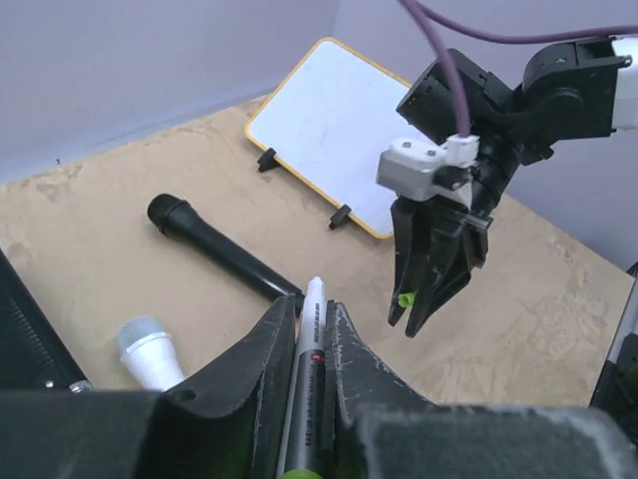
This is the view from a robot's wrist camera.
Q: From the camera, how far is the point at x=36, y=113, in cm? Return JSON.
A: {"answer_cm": 56.7}
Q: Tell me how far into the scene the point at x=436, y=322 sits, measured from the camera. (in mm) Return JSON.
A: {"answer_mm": 552}
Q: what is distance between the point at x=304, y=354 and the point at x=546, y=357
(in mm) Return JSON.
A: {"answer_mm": 536}
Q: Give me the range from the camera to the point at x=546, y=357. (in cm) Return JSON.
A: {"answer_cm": 55.1}
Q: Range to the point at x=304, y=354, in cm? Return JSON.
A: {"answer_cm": 12.0}
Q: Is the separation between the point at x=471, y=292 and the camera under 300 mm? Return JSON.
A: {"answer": false}
